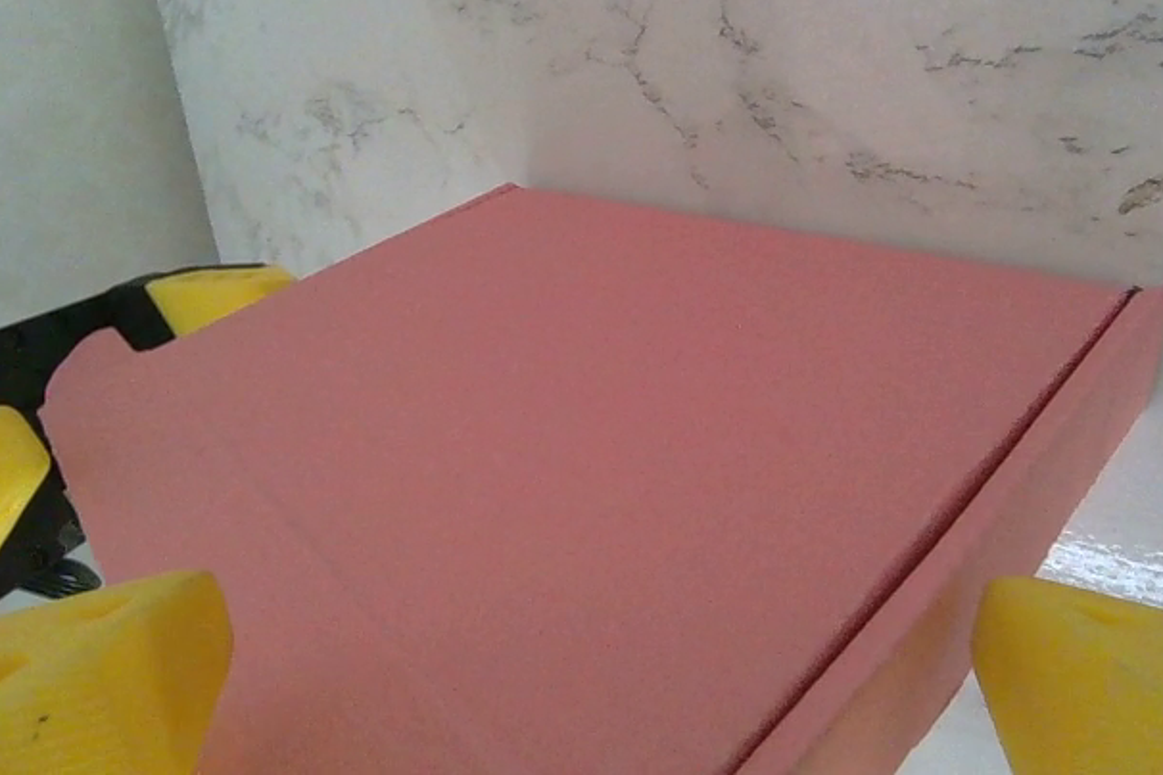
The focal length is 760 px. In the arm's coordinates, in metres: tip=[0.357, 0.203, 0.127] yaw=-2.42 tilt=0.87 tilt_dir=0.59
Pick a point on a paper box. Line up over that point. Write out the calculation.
Paper box: pixel (572, 486)
Where the gripper would land: (601, 612)
Offset right in the image ≈ -0.021 m
Offset up in the image ≈ 0.004 m
Image right, in the arm's axes = (cos(yaw), sin(yaw)) = (cos(-2.42), sin(-2.42)) = (-0.751, -0.661)
Image up, in the arm's axes = (-sin(yaw), cos(yaw)) = (0.661, -0.751)
Move = offset right × image right + offset up × image up = -0.021 × (-0.751, -0.661) + 0.004 × (0.661, -0.751) = (0.018, 0.011) m
Target = tip + move = (0.357, 0.203) + (0.018, 0.011) = (0.375, 0.214) m
Distance to move = √(0.018² + 0.011²) = 0.021 m
Lined up before the move (within 0.02 m)? 0.021 ≥ 0.02, so no
